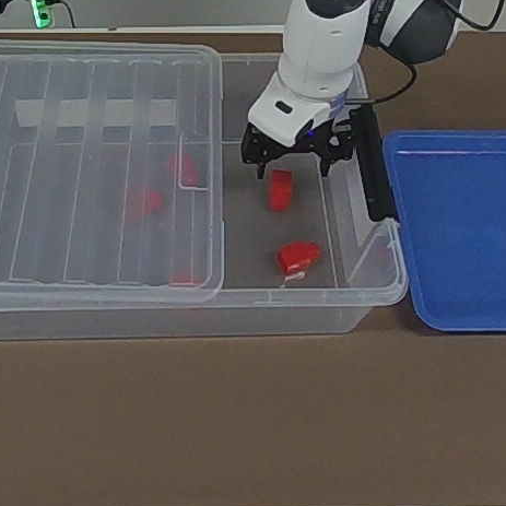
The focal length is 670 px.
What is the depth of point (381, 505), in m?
0.788
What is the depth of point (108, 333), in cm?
90.7
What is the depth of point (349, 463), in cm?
81.9
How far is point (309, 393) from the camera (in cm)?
86.6
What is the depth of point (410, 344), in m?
0.908
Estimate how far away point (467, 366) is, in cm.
89.1
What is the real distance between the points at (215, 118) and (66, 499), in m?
0.502
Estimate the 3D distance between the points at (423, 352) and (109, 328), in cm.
42.4
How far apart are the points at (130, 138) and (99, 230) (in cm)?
14.2
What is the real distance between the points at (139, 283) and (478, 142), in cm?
62.8
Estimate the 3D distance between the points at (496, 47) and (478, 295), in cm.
51.9
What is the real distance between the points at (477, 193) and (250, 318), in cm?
41.7
